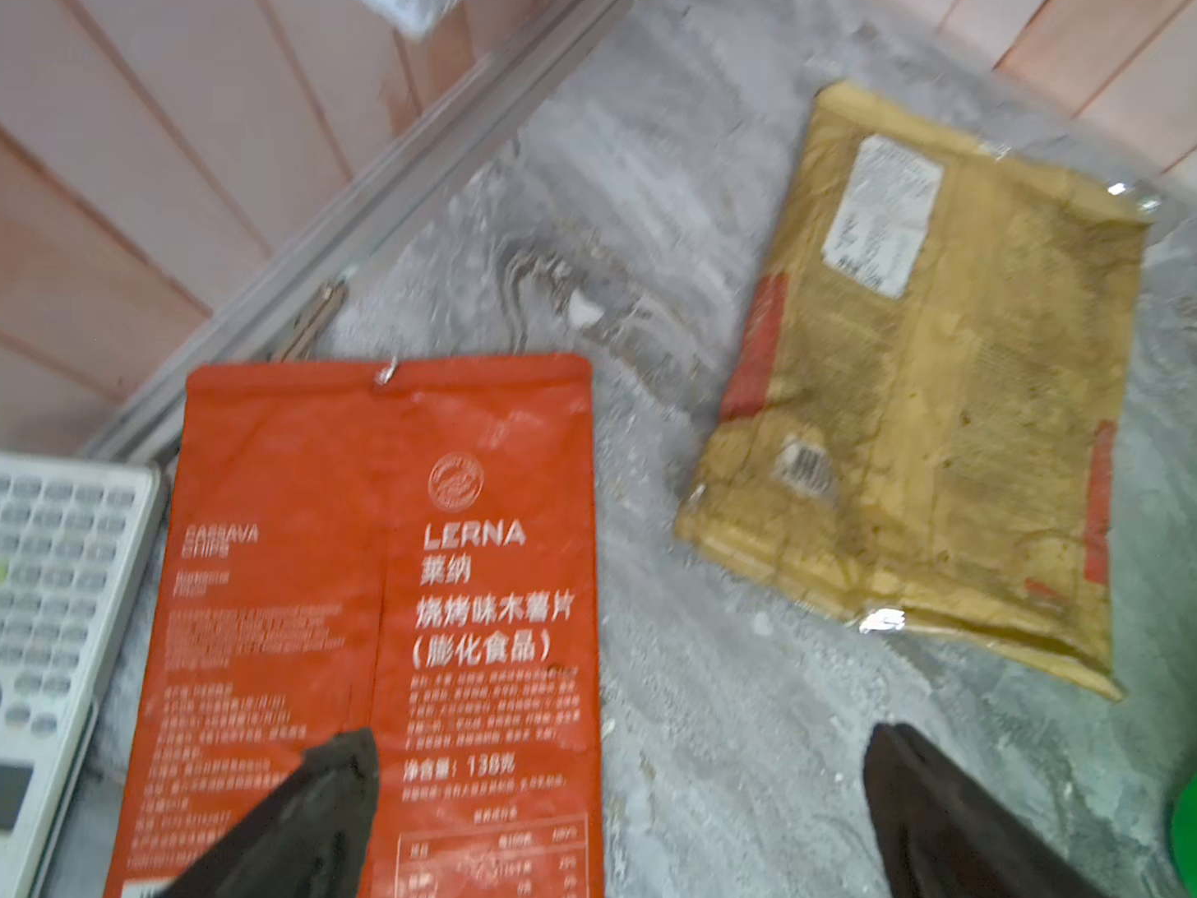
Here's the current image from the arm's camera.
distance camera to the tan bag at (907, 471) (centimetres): 27.3
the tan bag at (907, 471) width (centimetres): 19.7
